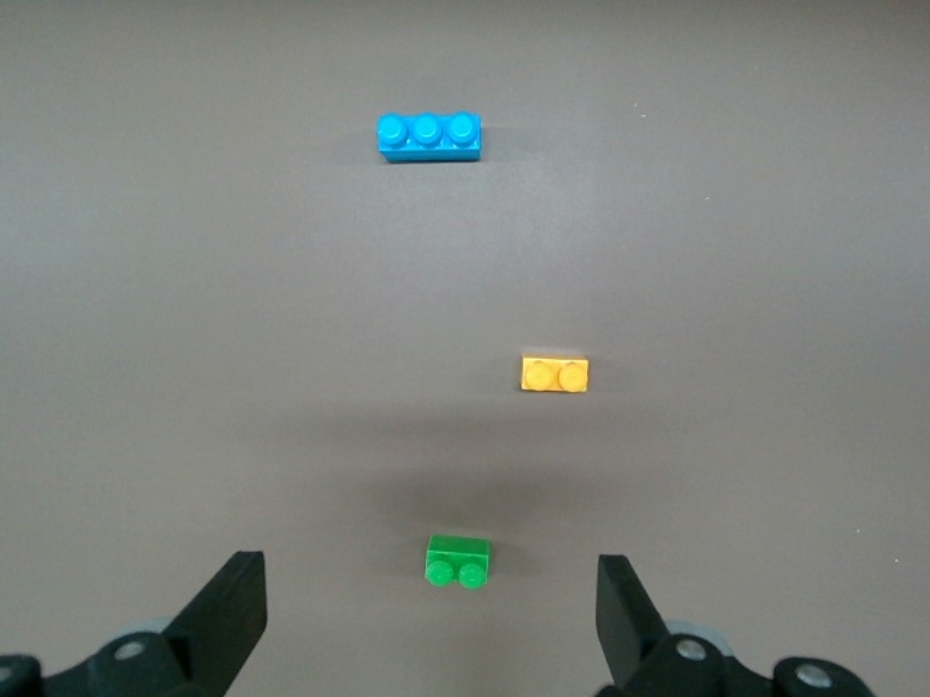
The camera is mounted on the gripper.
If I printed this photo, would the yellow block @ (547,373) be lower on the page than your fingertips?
No.
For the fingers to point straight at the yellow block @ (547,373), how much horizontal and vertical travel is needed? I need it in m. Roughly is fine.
Move the gripper 0.08 m to the right and 0.01 m up.
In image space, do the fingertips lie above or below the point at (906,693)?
In the camera image, the fingertips are above the point at (906,693).
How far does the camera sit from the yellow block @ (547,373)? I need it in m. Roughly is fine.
That's 0.53 m.
